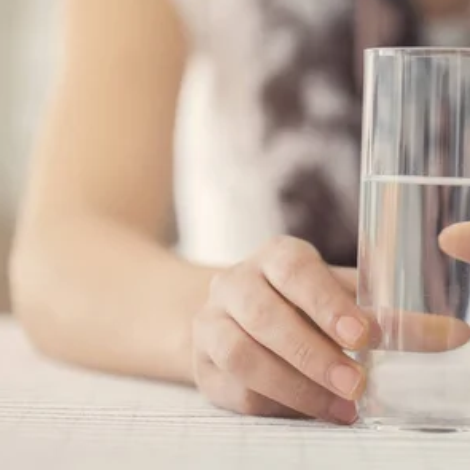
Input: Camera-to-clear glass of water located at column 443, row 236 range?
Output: roughly 75.5 cm
